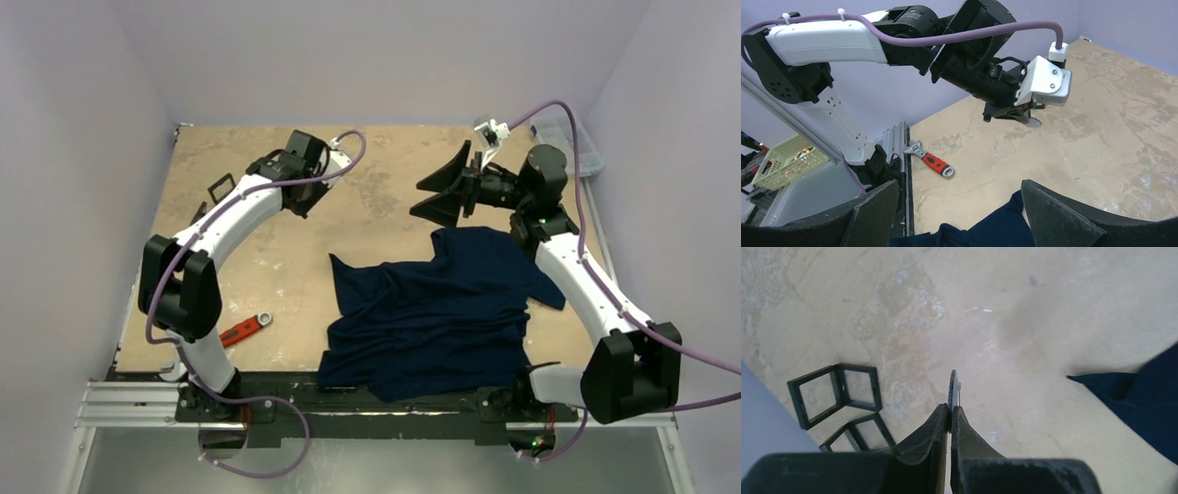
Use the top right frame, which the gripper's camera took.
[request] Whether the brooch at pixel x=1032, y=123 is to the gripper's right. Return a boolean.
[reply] True
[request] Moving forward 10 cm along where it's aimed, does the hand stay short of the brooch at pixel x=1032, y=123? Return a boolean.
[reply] True
